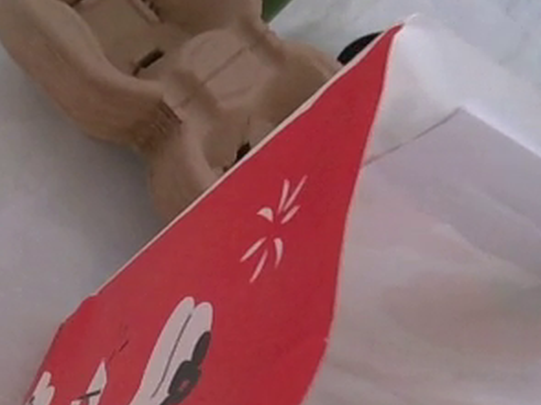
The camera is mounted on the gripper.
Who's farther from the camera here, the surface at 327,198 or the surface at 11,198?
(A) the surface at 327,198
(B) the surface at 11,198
B
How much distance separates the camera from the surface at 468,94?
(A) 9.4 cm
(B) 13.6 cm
B
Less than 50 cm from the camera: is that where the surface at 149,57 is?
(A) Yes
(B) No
A
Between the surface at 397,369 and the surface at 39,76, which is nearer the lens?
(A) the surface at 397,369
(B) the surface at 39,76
A
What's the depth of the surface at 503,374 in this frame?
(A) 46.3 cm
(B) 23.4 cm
B
